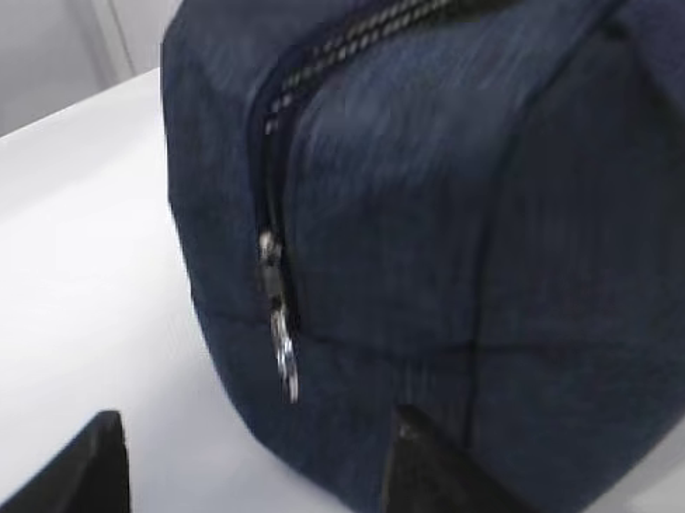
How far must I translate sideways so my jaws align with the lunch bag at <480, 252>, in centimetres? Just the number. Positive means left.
-5.1
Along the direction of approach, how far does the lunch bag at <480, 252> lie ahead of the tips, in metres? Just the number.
0.042
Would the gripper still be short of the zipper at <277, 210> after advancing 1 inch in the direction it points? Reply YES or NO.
YES.
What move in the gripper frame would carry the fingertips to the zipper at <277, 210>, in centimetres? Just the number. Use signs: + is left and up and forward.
(-0.8, 2.2, 7.5)
